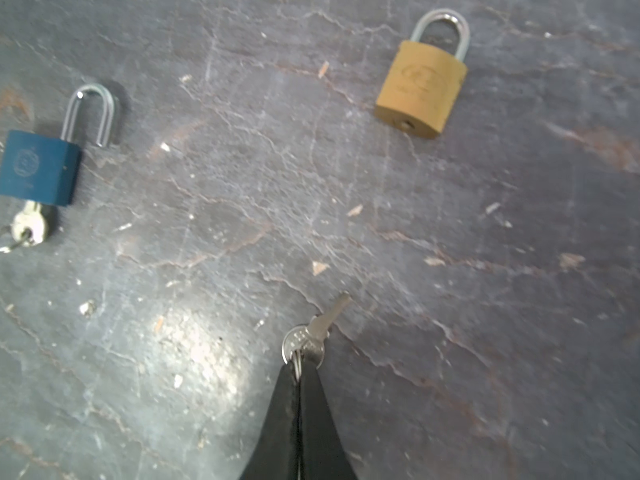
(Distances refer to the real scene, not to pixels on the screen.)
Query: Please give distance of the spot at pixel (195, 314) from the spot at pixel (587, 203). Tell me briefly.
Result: 0.149 m
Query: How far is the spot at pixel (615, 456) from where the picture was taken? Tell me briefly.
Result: Its depth is about 0.102 m.
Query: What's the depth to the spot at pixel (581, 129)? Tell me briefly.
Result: Depth: 0.104 m.
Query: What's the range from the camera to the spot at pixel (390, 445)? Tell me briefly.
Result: I'd estimate 0.101 m.
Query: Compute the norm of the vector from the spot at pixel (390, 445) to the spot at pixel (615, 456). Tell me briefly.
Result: About 0.074 m, straight-line.
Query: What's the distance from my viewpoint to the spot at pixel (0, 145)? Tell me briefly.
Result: It's about 0.105 m away.
